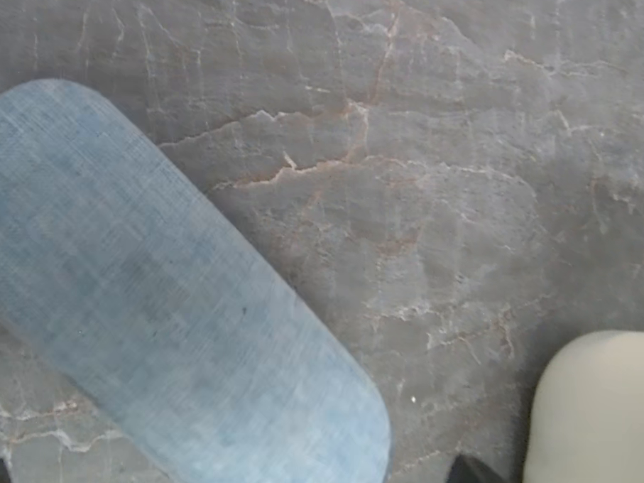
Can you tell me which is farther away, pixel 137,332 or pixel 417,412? Pixel 417,412
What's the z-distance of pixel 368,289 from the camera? Approx. 8.0 inches
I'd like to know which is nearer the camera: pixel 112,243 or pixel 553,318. Pixel 112,243
